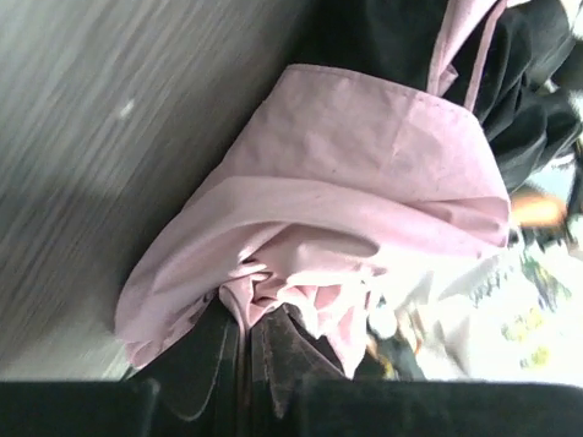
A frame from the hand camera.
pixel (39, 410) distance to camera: 3.1 cm.
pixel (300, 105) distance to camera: 13.1 cm.
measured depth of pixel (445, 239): 11.4 cm.
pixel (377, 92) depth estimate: 12.3 cm.
